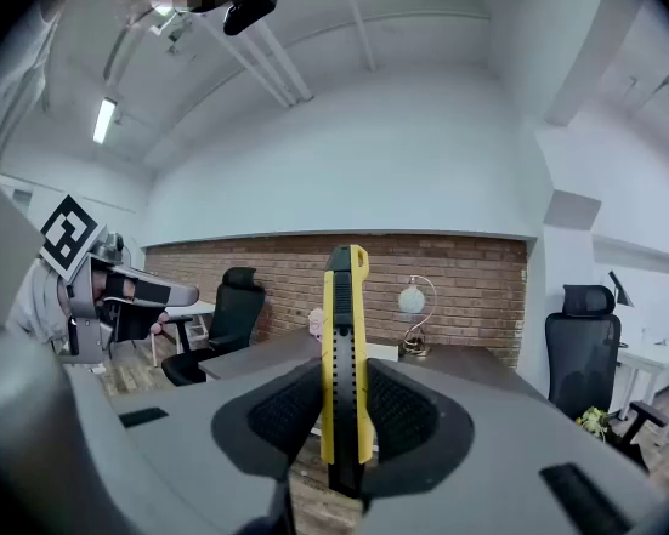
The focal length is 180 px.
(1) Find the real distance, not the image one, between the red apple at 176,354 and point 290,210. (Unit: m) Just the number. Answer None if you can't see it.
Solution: None
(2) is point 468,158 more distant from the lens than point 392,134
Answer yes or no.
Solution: no
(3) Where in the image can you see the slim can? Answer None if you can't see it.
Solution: None
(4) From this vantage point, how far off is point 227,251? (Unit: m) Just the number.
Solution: 1.7
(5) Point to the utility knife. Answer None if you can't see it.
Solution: 345,309
